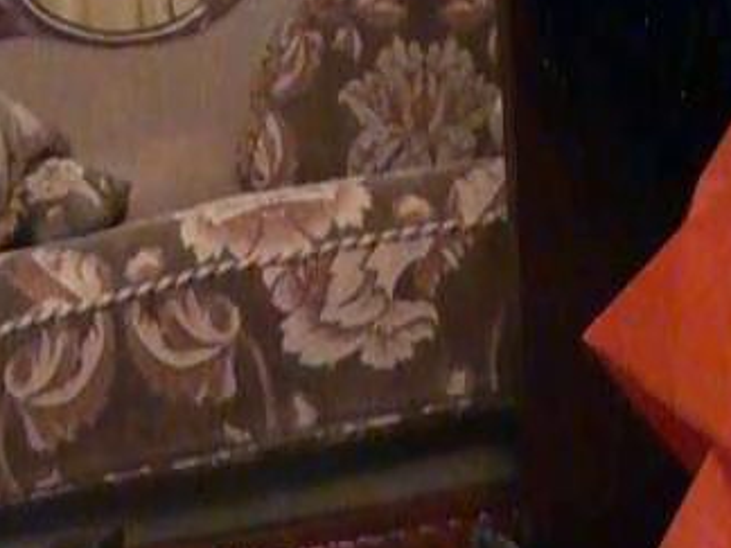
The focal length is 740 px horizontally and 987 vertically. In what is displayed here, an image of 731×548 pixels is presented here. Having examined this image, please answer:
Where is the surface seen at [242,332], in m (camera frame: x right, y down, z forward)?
(-0.145, 0.052, 0.850)

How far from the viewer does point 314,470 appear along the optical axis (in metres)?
0.97

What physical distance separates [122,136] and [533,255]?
1260 mm

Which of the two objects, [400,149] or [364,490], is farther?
[400,149]

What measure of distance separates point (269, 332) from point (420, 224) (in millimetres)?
204

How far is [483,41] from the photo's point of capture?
149.9cm

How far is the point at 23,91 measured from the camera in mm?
1633

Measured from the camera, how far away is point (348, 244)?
0.88 m

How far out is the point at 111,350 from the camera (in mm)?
832

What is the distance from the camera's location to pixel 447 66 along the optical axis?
1479 mm

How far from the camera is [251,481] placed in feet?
3.17

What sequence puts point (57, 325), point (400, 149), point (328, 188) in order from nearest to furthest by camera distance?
1. point (57, 325)
2. point (328, 188)
3. point (400, 149)

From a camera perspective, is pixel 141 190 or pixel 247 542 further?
pixel 141 190

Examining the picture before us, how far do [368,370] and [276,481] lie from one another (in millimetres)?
201

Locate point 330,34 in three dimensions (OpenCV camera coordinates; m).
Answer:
(-0.074, -0.358, 1.482)

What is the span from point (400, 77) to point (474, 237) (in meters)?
0.63

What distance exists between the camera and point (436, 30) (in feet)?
4.89

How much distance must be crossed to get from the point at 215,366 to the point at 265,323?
7.0cm

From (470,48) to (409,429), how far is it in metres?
0.78

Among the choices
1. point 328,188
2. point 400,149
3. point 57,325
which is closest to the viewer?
point 57,325

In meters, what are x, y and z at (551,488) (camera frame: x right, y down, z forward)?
(0.145, 0.128, 0.606)

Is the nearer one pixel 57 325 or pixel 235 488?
pixel 57 325

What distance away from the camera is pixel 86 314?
0.83 meters
